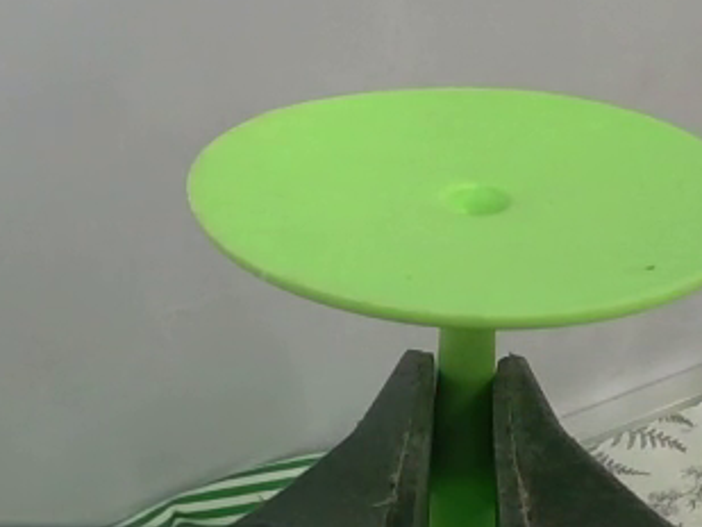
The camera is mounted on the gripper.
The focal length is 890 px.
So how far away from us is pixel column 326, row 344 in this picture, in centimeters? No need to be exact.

45 centimeters

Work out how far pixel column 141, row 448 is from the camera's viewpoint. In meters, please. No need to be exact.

0.46 meters

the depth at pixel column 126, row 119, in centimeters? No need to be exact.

35 centimeters

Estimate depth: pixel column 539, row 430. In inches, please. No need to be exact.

4 inches

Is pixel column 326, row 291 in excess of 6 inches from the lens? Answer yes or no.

no

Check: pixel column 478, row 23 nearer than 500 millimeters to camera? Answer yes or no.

yes

